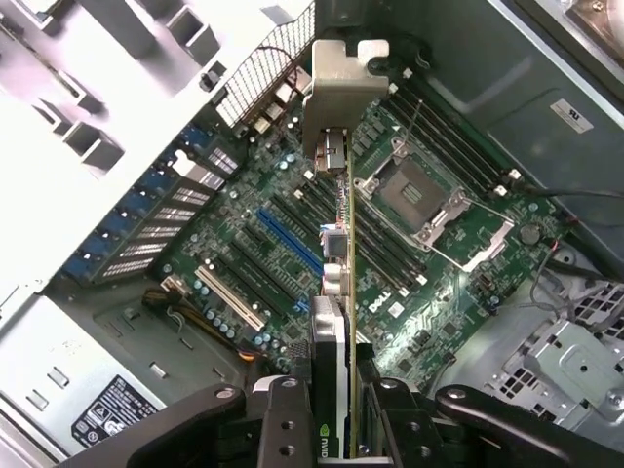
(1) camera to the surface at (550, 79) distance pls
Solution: Around 26.0 cm
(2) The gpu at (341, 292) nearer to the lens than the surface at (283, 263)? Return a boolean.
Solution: True
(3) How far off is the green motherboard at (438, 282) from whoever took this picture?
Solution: Around 38.4 cm
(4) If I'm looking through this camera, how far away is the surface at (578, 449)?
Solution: Around 7.7 cm
